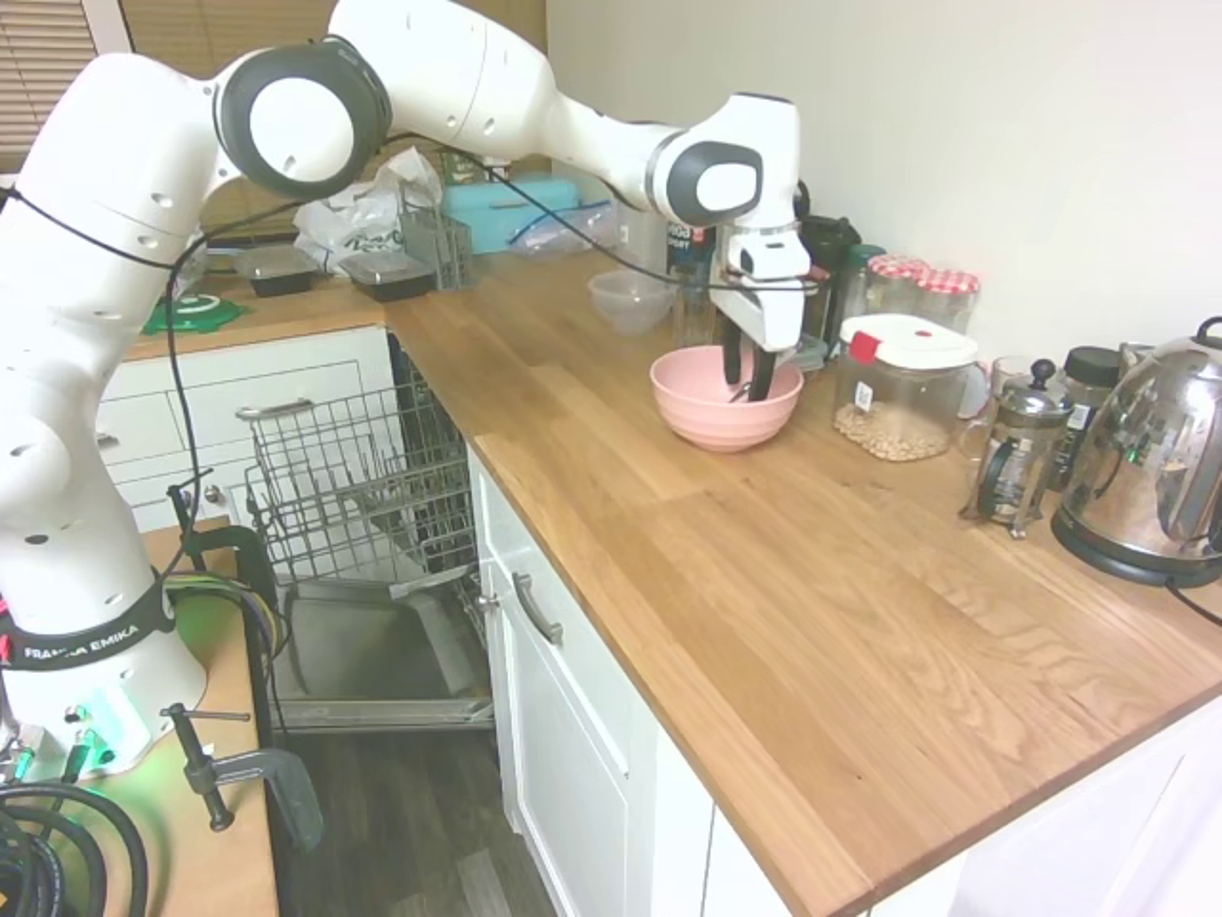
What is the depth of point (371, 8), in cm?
55.8
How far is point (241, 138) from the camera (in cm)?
50.9
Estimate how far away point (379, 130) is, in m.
0.561
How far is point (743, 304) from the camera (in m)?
0.862
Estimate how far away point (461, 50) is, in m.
0.586
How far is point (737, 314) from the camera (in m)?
0.883
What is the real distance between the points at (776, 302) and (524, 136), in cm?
31.5
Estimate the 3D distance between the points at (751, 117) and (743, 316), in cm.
21.6
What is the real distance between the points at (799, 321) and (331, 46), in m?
0.513
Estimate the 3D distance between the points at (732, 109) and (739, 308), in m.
0.220
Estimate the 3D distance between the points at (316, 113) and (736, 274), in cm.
48.7
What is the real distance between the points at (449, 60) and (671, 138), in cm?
25.5
